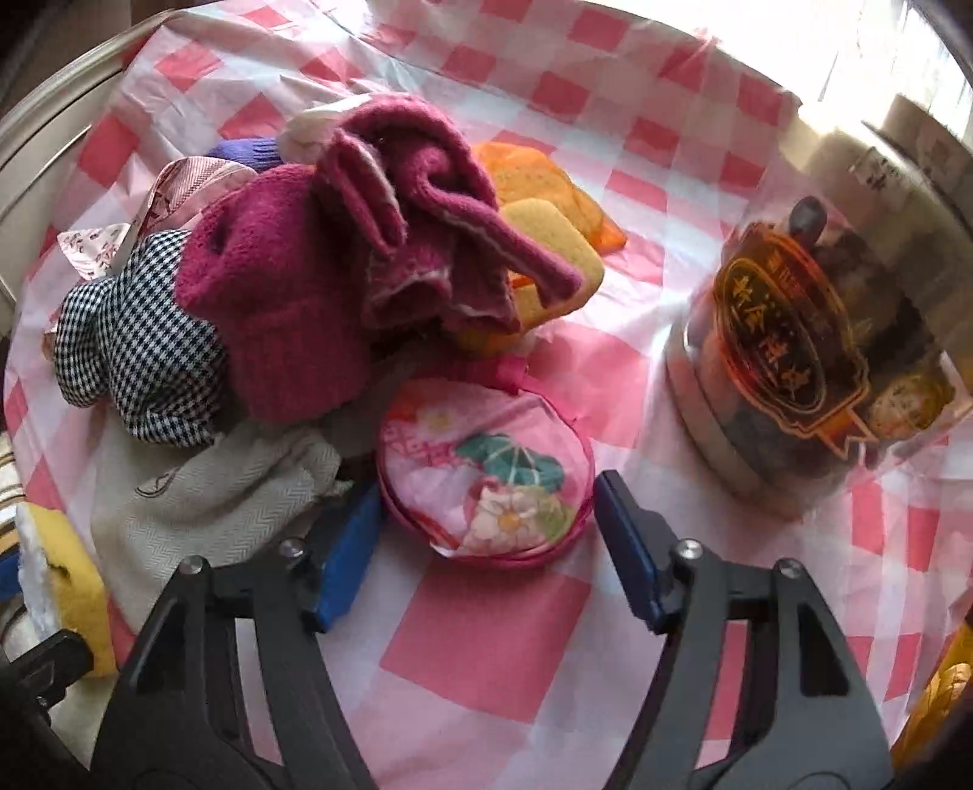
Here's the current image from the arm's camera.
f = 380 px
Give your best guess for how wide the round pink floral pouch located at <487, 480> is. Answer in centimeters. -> 6.8 cm
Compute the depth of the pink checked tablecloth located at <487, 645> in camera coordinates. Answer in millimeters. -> 96 mm
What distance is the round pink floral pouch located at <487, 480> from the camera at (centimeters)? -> 10.3 cm
